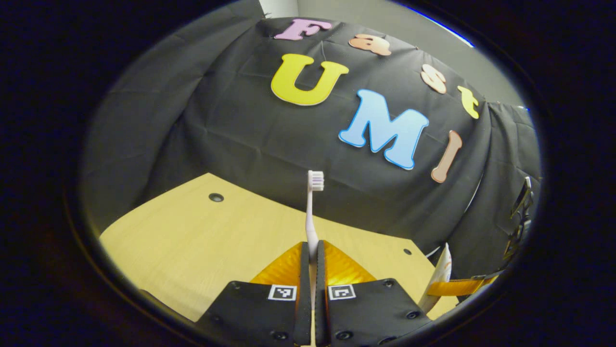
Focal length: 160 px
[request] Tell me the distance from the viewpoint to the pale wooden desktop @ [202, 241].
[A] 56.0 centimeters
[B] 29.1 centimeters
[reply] B
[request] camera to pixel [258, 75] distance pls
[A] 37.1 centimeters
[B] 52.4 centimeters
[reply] B
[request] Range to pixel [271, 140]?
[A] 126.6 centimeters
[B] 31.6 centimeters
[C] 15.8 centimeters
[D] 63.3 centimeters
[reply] D
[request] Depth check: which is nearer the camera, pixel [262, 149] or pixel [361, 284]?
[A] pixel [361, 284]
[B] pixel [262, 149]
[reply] A
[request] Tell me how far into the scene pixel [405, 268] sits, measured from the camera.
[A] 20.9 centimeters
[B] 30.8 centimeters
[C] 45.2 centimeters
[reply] C
